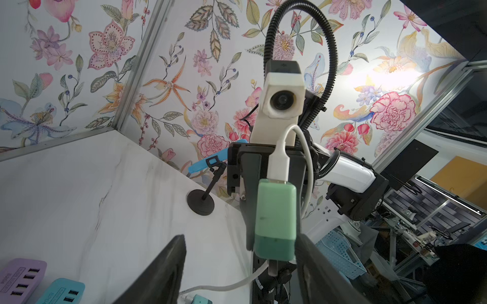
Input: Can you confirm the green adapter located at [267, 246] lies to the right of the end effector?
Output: yes
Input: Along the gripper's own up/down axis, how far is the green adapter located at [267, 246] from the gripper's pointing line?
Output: down 0.2 cm
